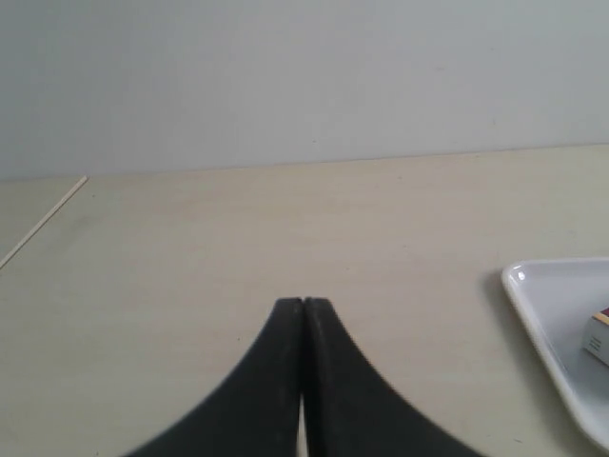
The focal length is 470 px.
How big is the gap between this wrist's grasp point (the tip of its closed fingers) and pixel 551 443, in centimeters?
25.5

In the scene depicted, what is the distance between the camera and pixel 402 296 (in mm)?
420

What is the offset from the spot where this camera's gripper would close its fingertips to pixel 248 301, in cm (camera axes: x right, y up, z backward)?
(-5.2, -5.5, -31.4)

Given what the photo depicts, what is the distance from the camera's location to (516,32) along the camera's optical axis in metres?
0.592

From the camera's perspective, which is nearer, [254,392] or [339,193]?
[254,392]

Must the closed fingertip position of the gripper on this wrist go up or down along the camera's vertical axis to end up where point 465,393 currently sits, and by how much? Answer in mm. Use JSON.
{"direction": "down", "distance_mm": 97}

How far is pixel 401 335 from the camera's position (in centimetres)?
37.9

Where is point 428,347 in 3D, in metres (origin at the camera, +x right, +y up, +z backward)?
(0.098, -0.109, -0.366)

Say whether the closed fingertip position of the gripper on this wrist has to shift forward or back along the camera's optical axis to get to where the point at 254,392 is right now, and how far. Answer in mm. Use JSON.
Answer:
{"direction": "back", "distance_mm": 45}

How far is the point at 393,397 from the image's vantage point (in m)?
0.075

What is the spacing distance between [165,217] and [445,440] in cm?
55.9

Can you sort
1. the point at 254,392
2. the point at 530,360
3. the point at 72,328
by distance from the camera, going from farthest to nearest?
the point at 72,328, the point at 530,360, the point at 254,392

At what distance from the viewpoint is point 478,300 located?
408 millimetres

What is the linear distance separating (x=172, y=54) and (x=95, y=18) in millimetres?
98

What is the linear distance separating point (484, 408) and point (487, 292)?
123mm

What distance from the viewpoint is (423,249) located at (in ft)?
1.571

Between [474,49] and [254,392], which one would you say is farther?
[474,49]

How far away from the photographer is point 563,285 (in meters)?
0.414

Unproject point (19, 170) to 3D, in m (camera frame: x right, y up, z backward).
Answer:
(-0.424, 0.055, -0.709)

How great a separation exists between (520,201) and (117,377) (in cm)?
45.7

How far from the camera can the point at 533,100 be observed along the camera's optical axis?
25.15 inches

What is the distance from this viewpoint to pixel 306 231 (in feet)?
1.738

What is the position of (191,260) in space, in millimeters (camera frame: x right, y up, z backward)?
(-118, -57, -500)

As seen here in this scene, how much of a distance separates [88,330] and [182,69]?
35.5cm

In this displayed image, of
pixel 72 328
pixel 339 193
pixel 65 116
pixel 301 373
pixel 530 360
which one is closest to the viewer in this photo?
pixel 301 373

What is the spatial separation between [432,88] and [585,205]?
236 mm
